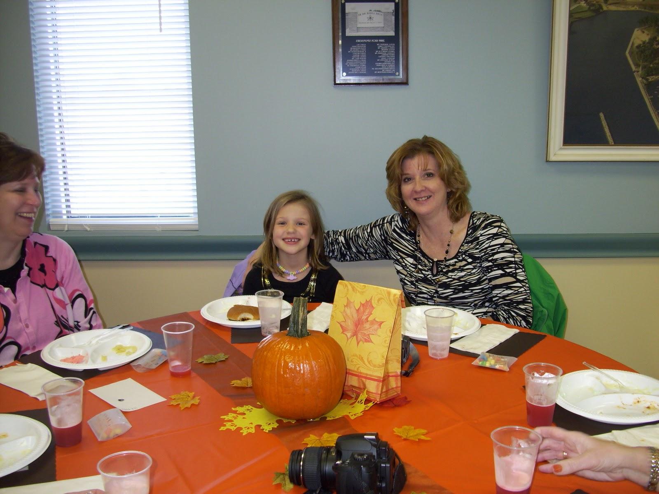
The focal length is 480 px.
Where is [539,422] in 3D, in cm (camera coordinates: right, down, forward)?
(45, 38, 103)

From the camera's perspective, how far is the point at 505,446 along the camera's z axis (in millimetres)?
792

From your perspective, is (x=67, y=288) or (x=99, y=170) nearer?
(x=67, y=288)

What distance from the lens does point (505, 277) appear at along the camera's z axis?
6.50 feet

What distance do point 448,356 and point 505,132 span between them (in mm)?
1745

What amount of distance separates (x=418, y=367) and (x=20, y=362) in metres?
1.14

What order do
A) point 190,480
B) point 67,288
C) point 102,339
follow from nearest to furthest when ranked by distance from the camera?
point 190,480, point 102,339, point 67,288

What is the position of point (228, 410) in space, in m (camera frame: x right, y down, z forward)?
(-0.23, 0.38, 1.11)

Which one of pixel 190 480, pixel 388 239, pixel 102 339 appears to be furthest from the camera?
pixel 388 239

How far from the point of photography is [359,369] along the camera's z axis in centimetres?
115

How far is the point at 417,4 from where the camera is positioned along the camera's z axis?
2.61 metres

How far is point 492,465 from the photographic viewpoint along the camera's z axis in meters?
0.90

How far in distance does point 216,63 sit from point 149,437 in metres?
2.23

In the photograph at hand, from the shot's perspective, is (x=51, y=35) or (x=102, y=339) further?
(x=51, y=35)

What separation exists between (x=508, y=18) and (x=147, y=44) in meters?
2.04

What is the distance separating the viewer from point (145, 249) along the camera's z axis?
9.39 feet

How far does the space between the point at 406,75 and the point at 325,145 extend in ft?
1.93

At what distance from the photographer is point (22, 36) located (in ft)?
8.94

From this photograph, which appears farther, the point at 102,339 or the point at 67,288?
the point at 67,288

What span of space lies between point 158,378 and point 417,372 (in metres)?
0.70

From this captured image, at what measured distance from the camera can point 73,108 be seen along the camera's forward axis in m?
2.84

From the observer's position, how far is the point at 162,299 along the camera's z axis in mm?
2945

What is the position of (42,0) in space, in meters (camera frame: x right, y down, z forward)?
(-1.64, -1.41, 2.73)
